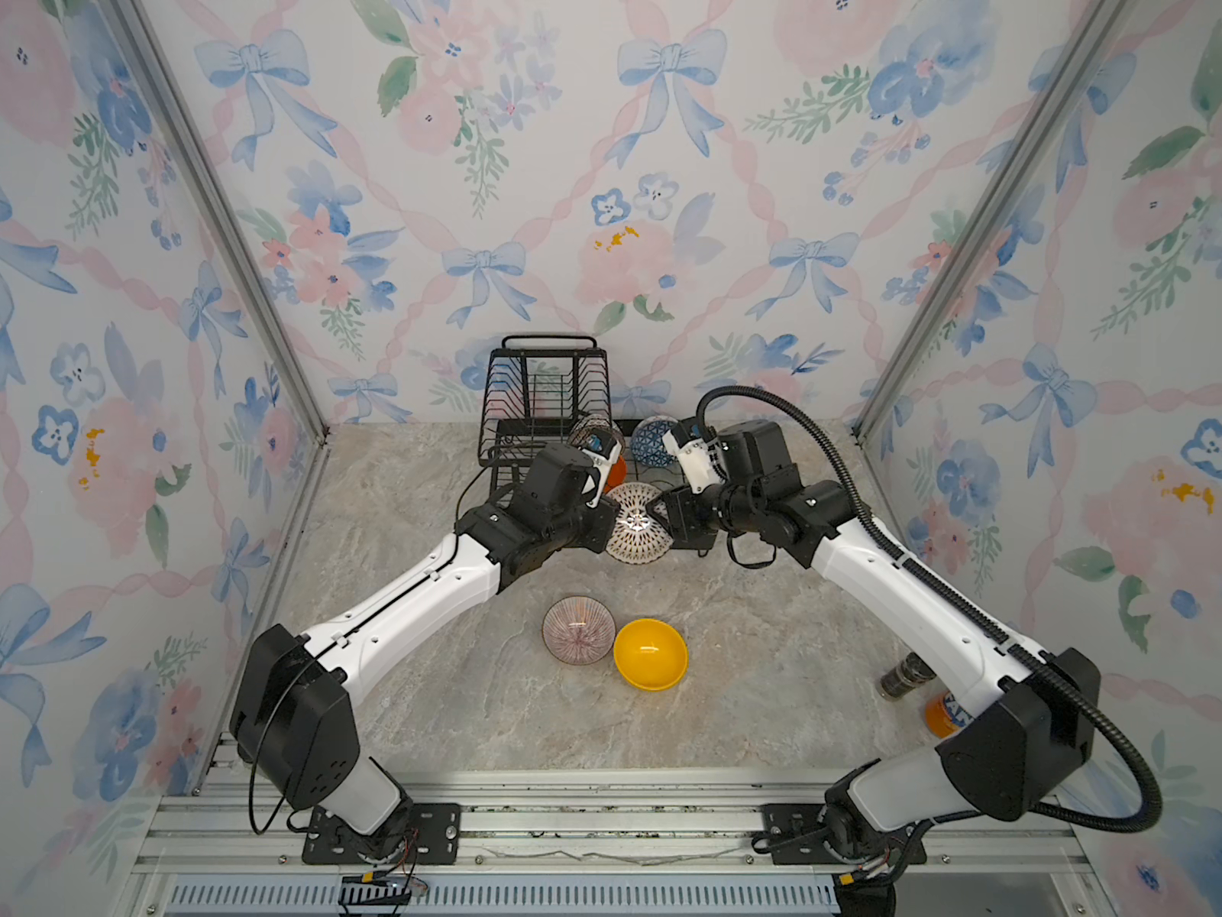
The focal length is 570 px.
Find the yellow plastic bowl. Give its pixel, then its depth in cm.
(651, 653), 87.9 cm
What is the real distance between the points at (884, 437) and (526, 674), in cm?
90.0
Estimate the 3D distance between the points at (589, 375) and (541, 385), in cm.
23.4
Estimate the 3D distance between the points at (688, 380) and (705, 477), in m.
0.518
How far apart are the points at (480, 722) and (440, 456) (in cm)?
54.8
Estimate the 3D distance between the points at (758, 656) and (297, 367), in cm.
99.5
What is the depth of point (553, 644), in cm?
89.4
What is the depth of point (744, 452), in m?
0.616
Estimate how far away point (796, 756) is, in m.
0.819
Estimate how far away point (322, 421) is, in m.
1.240
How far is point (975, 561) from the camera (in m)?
0.944
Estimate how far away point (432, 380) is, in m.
1.171
